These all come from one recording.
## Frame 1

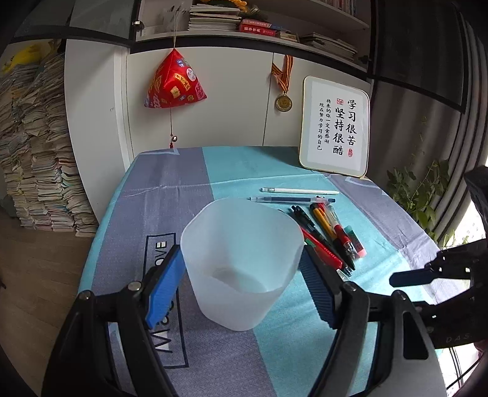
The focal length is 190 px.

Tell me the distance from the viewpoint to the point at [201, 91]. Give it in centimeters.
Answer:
Roughly 54.2 cm.
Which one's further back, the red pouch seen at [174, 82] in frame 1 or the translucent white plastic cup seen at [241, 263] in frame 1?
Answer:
The red pouch.
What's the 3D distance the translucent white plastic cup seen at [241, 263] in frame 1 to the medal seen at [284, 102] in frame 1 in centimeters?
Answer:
Roughly 66.5 cm.
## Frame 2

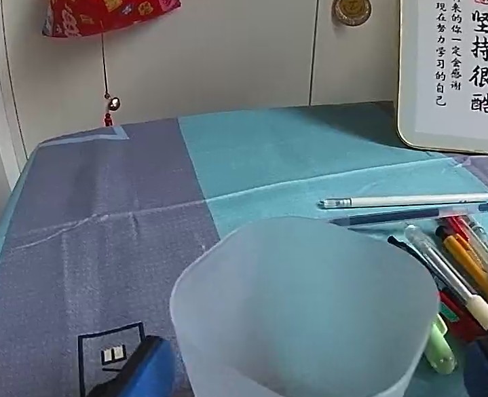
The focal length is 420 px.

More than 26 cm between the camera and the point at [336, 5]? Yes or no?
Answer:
Yes.
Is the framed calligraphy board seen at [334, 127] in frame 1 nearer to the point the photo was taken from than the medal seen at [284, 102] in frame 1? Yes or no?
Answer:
Yes.
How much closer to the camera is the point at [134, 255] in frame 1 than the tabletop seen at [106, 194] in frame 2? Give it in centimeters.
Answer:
15.1 cm.
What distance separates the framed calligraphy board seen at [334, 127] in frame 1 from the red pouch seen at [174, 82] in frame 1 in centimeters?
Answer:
Roughly 42.8 cm.
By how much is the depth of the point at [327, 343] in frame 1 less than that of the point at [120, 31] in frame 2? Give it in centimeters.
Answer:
47.7 cm.
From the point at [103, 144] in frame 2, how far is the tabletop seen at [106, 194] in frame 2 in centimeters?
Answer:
Roughly 11.1 cm.
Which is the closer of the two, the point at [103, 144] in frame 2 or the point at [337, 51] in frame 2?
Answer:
The point at [103, 144] in frame 2.
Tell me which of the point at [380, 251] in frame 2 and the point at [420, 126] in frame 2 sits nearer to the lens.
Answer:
The point at [380, 251] in frame 2.
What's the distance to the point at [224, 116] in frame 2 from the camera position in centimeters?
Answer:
Roughly 48.8 cm.
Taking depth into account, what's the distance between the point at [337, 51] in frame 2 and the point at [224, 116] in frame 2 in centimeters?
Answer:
Roughly 32.4 cm.
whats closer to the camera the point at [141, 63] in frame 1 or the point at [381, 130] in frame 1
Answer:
The point at [141, 63] in frame 1.
